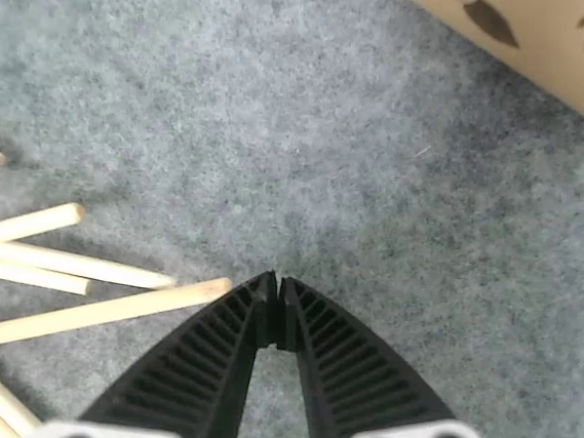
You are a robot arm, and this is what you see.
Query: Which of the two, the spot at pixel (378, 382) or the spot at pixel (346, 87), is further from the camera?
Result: the spot at pixel (346, 87)
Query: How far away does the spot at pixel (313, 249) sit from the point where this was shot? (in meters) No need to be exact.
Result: approximately 0.14m
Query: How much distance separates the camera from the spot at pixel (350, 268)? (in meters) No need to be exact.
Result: approximately 0.13m
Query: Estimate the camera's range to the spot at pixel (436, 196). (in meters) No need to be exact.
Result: approximately 0.13m
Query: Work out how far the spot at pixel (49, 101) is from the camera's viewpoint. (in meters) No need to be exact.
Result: approximately 0.15m
